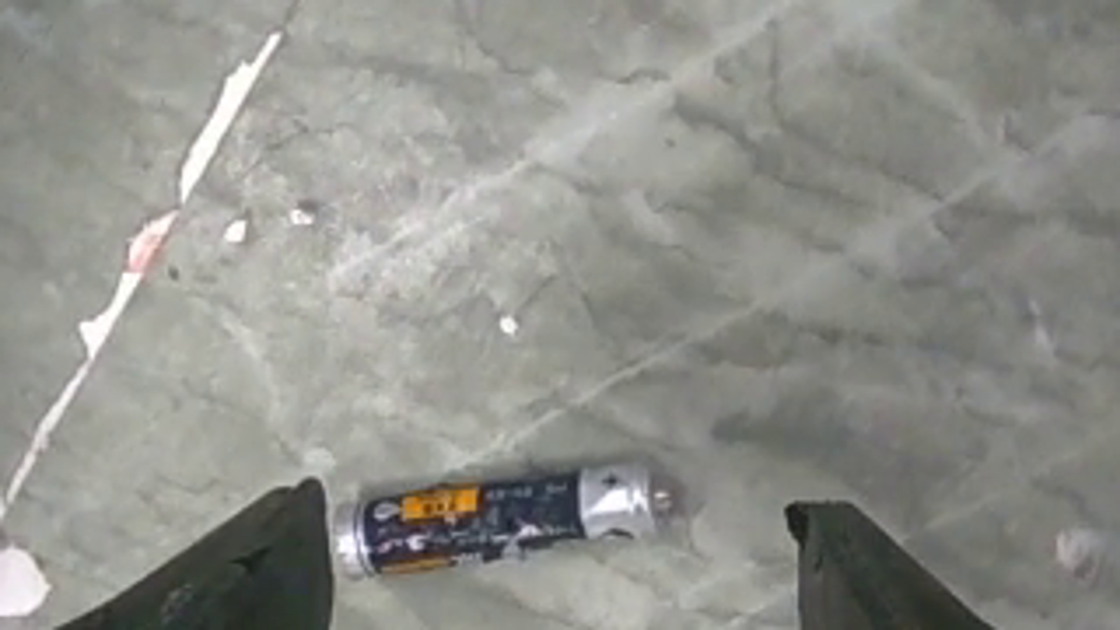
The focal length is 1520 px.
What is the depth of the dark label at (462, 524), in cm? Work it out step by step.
True size ~ 2.8 cm
Endpoints: (361, 539), (579, 507)
Size in pixels = sqrt((579 - 361)**2 + (539 - 507)**2) = 220 px
Depth = focal length * true size / size in pixels = 1520 * 2.8 / 220 = 19.3 cm
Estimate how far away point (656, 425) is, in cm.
19.0
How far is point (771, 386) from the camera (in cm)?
18.6
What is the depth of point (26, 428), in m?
0.204
